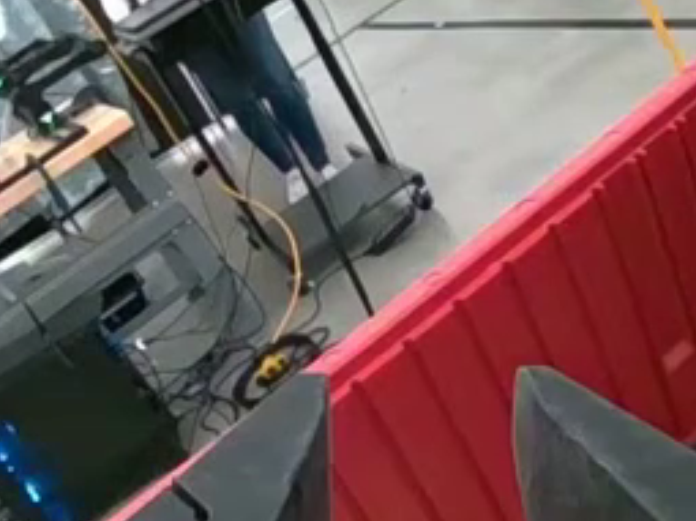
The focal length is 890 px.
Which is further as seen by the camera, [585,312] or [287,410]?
[585,312]

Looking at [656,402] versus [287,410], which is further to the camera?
[656,402]

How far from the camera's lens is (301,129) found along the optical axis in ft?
10.200

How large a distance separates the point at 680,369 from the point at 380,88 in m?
3.496

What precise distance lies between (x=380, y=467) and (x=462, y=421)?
0.050 meters

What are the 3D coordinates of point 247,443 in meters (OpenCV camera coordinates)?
(-0.009, 0.017, 0.082)

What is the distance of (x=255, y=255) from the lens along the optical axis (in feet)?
9.963

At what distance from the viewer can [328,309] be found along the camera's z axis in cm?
265.3

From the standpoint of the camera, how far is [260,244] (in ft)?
9.983

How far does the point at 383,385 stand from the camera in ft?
1.369

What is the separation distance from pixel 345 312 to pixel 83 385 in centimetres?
77.3

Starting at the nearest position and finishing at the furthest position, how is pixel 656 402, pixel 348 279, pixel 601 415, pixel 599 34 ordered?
pixel 601 415 → pixel 656 402 → pixel 348 279 → pixel 599 34

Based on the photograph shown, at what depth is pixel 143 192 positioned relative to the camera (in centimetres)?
263.3

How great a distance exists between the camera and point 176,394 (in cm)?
255.2

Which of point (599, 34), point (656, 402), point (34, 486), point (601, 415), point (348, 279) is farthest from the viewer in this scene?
point (599, 34)

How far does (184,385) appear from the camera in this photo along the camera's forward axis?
2564 millimetres

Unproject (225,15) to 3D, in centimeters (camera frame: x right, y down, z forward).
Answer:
(-37.5, -74.5, 265.8)

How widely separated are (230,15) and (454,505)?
92.73 inches

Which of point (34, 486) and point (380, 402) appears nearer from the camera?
point (380, 402)

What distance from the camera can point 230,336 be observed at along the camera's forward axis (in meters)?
2.697

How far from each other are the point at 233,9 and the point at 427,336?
90.92 inches

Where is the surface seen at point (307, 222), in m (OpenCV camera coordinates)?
(-0.142, -0.130, 2.998)

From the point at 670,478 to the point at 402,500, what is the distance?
380 millimetres
